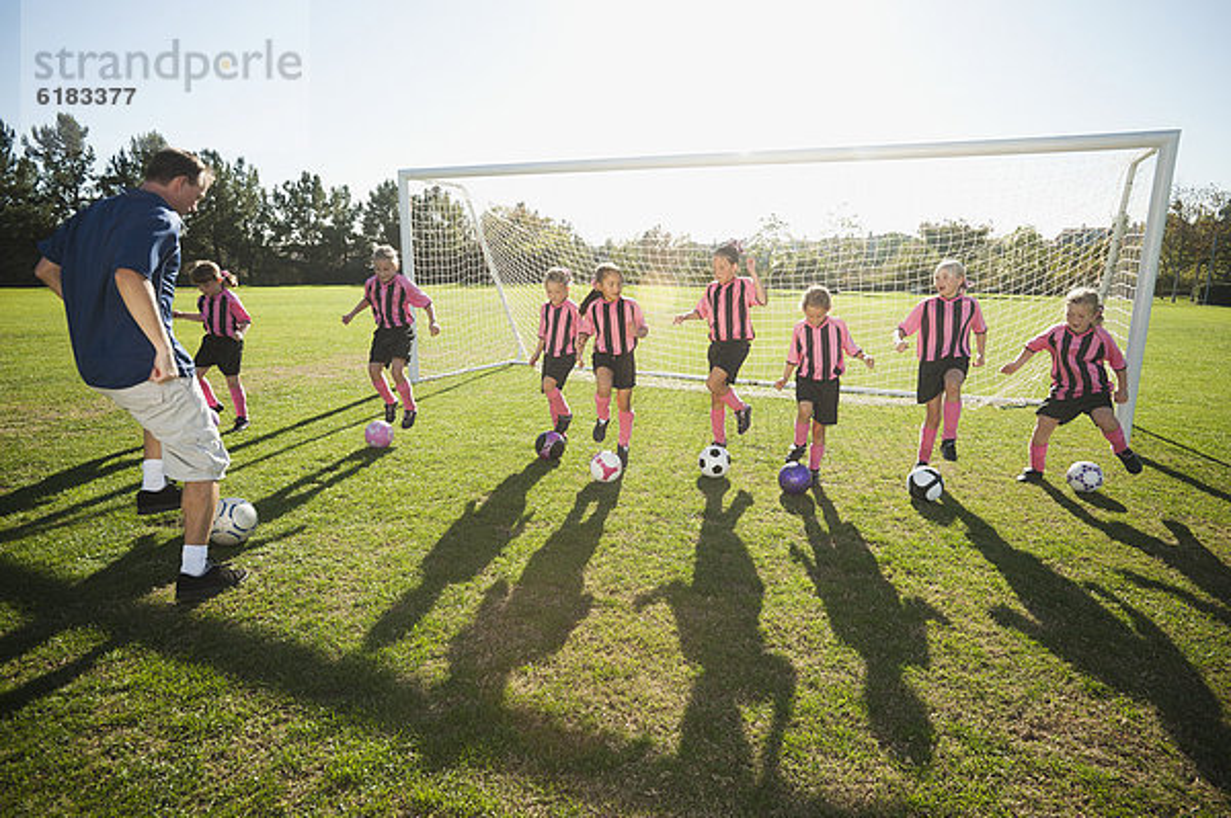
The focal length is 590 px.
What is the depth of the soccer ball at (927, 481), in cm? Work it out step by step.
Edge pixels: (906, 483), (944, 483)
True span ≈ 27.4 cm
Span in the image = 944 − 906 = 38 px
Distance from the camera = focal length × true span / span in the image = 590 × 27.4 / 38 = 425.4 cm
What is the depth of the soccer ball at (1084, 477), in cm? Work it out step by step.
Edge pixels: (1065, 477), (1103, 477)
True span ≈ 28.6 cm
Span in the image = 1103 − 1065 = 38 px
Distance from the camera = focal length × true span / span in the image = 590 × 28.6 / 38 = 444.1 cm
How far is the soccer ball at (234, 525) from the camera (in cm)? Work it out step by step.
Edge pixels: (234, 497), (234, 546)
True span ≈ 29.9 cm
Span in the image = 546 − 497 = 49 px
Distance from the camera = focal length × true span / span in the image = 590 × 29.9 / 49 = 360.0 cm
